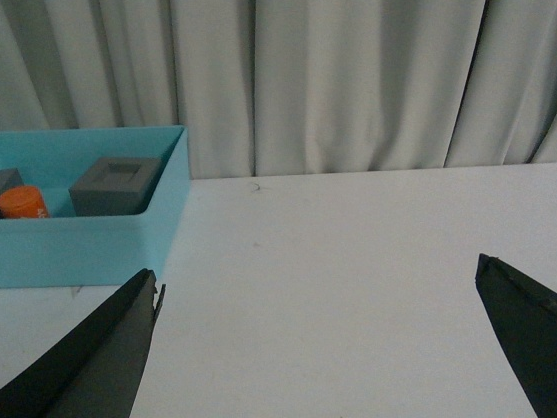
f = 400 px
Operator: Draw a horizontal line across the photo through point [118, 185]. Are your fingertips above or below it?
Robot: below
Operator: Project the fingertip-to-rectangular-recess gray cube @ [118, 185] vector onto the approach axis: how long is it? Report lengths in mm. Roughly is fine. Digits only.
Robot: 350
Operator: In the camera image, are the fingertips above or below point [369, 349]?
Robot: above
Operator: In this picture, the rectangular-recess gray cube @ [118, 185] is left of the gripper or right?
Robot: left
